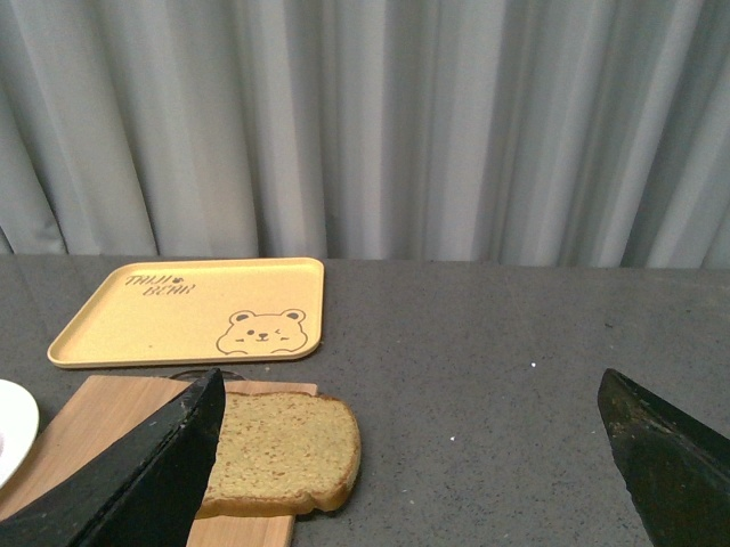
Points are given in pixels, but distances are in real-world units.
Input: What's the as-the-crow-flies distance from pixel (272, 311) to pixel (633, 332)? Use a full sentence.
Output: The segment joining pixel (272, 311) and pixel (633, 332) has a length of 0.46 metres.
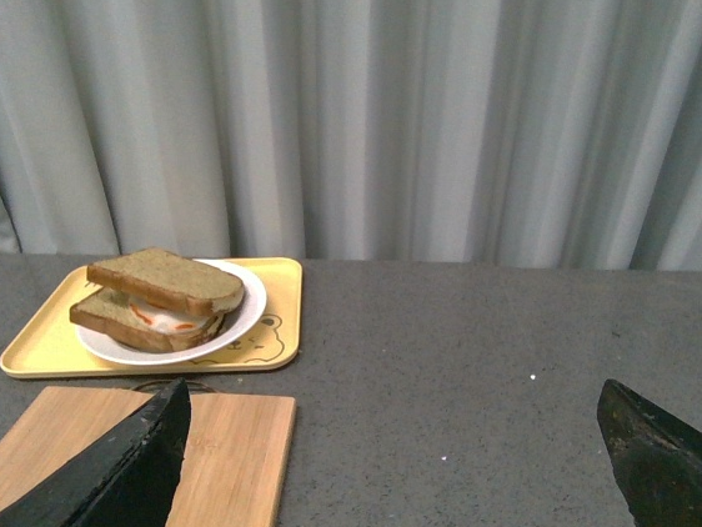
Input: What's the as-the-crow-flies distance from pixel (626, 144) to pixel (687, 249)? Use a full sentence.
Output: The segment joining pixel (626, 144) and pixel (687, 249) has a length of 0.18 metres.
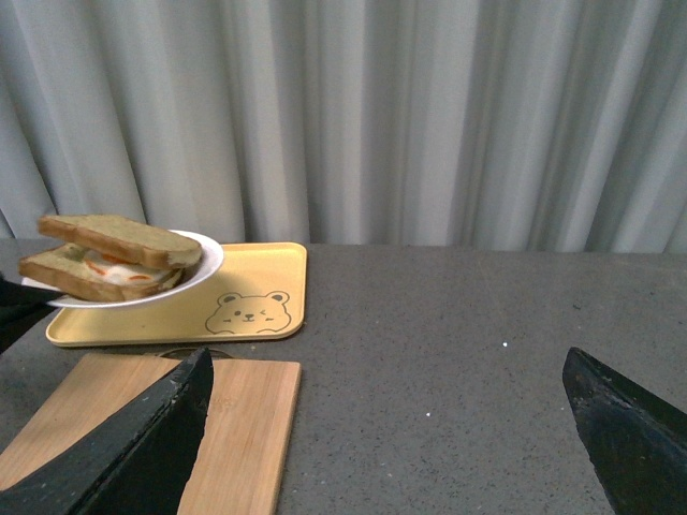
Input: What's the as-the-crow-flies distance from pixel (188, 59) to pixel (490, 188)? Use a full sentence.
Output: The segment joining pixel (188, 59) and pixel (490, 188) has a length of 0.49 metres.
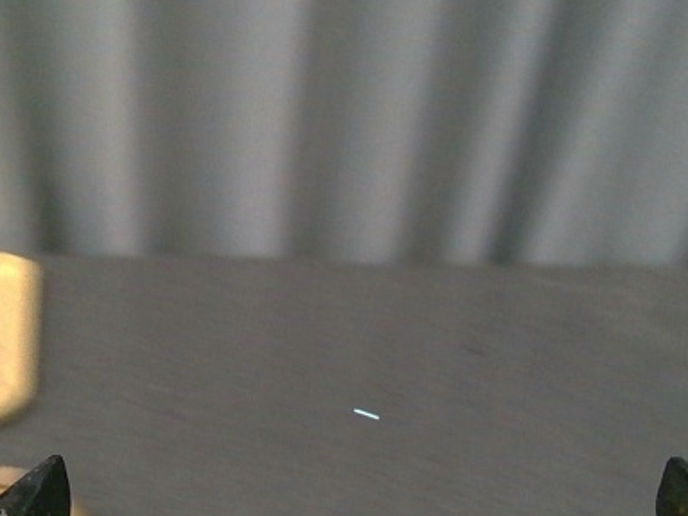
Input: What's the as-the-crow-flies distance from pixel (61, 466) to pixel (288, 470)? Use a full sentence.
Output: The segment joining pixel (61, 466) and pixel (288, 470) has a length of 0.38 metres.
